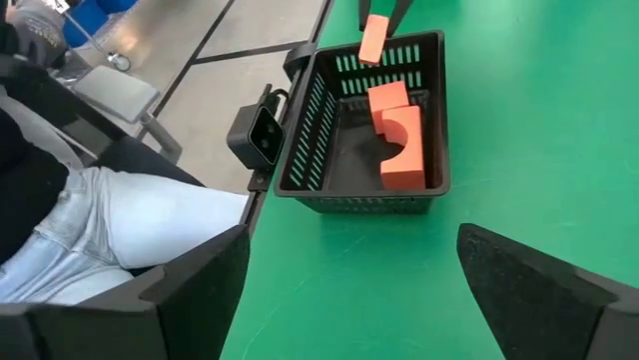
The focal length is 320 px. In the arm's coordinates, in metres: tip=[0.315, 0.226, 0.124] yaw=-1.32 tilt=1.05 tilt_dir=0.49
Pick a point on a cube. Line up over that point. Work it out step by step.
Cube: pixel (388, 98)
Where the gripper would land: (412, 320)
Offset right in the image ≈ 0.015 m (measured in the arm's xy plane; from this camera angle, the point appears left of the landing spot)
Offset up in the image ≈ 0.159 m
Image right, in the arm's axes = (cos(yaw), sin(yaw)) = (cos(-1.32), sin(-1.32)) = (0.248, -0.969)
Image up, in the arm's axes = (-sin(yaw), cos(yaw)) = (0.969, 0.248)
Move = offset right * image right + offset up * image up = 0.015 * (0.248, -0.969) + 0.159 * (0.969, 0.248) = (0.158, 0.025) m
Target = tip + move = (0.315, 0.226) + (0.158, 0.025) = (0.473, 0.251) m
Length of the move = sqrt(0.158^2 + 0.025^2) = 0.160 m
Already lined up (within 0.02 m)? 0.160 >= 0.02, so no
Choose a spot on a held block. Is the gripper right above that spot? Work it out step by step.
Held block: pixel (371, 37)
Where the gripper would land: (412, 320)
Offset right in the image ≈ 0.016 m (measured in the arm's xy plane; from this camera angle, the point appears left of the landing spot)
Offset up in the image ≈ 0.163 m
Image right, in the arm's axes = (cos(yaw), sin(yaw)) = (cos(-1.32), sin(-1.32)) = (0.248, -0.969)
Image up, in the arm's axes = (-sin(yaw), cos(yaw)) = (0.969, 0.248)
Move = offset right * image right + offset up * image up = 0.016 * (0.248, -0.969) + 0.163 * (0.969, 0.248) = (0.162, 0.025) m
Target = tip + move = (0.315, 0.226) + (0.162, 0.025) = (0.477, 0.251) m
Length of the move = sqrt(0.162^2 + 0.025^2) = 0.164 m
Lined up (within 0.02 m)? 0.164 >= 0.02, so no
